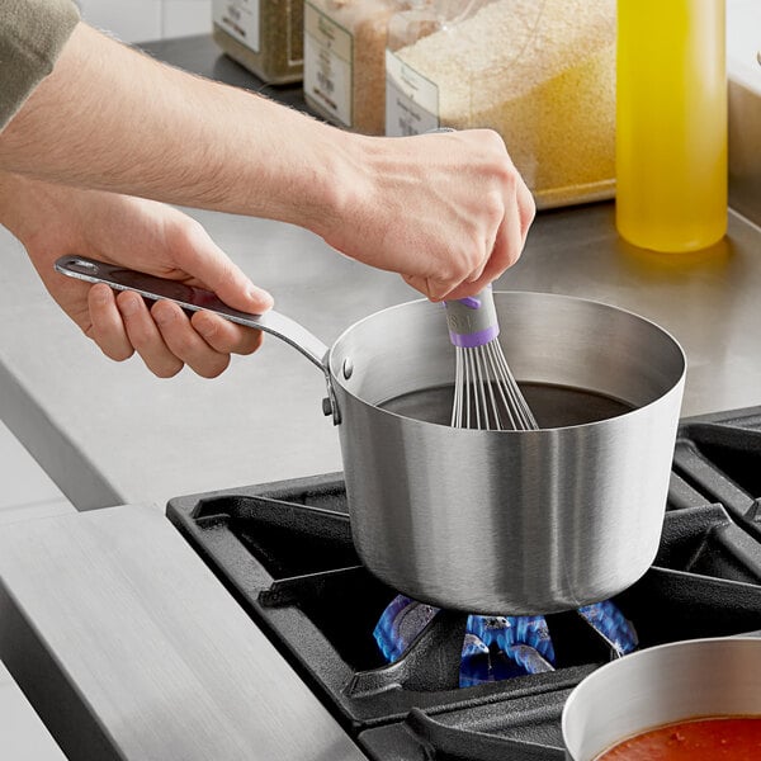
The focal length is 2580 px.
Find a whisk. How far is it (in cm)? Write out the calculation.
Location: (483, 369)
Endpoints: (466, 298), (499, 430)
Size in pixels = √((499 − 466)² + (430 − 298)²) = 136 px
Real size ≈ 6.9 cm
Distance = focal length × real size ÷ size in pixels = 2580 × 6.9 ÷ 136 = 130.9 cm
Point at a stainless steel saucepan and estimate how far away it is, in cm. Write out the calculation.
Location: (492, 480)
Endpoints: (61, 266), (660, 505)
Size in pixels = √((660 − 61)² + (505 − 266)²) = 645 px
Real size ≈ 30.7 cm
Distance = focal length × real size ÷ size in pixels = 2580 × 30.7 ÷ 645 = 122.8 cm
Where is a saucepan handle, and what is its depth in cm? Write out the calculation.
Location: (195, 302)
Endpoints: (58, 259), (327, 350)
Size in pixels = √((327 − 58)² + (350 − 259)²) = 284 px
Real size ≈ 14.8 cm
Distance = focal length × real size ÷ size in pixels = 2580 × 14.8 ÷ 284 = 134.5 cm
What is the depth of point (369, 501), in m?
1.242
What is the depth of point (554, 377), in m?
1.338
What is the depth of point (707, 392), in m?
1.598
